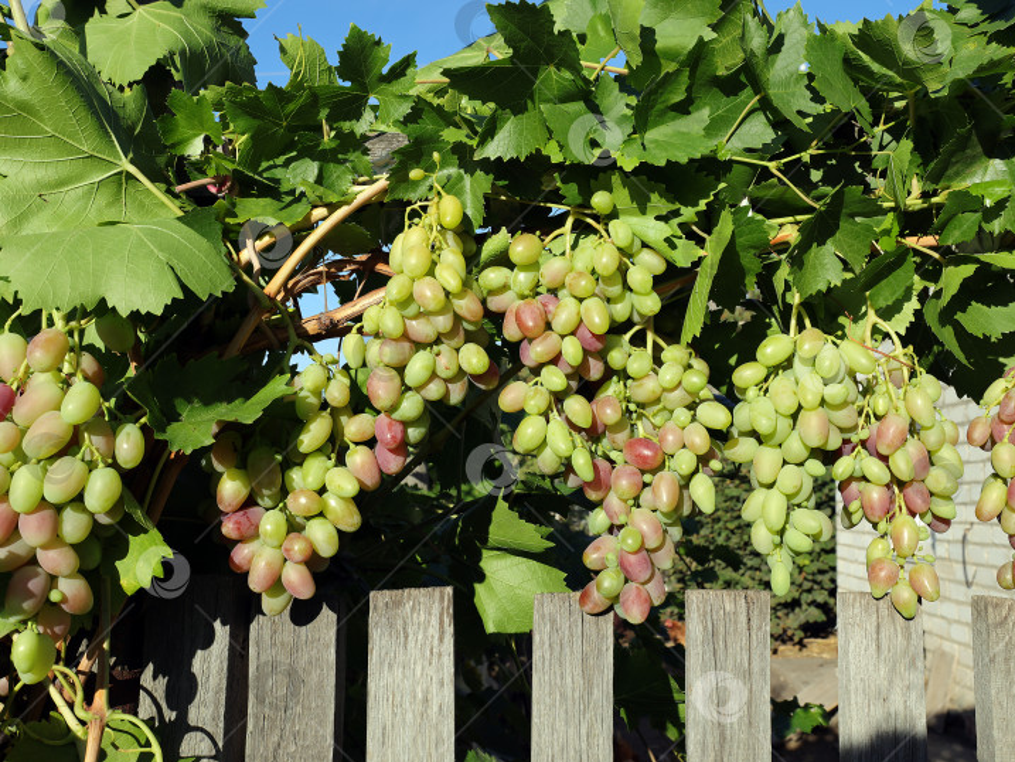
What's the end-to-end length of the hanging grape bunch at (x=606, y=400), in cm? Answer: 31.1 centimetres
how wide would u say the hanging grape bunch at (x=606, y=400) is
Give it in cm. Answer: 15.7 centimetres
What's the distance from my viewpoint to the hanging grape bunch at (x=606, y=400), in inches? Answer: 36.9 inches
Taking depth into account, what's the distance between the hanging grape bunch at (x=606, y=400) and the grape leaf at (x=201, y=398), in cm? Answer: 31.1 centimetres
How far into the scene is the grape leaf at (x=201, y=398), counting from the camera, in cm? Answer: 90.2 centimetres
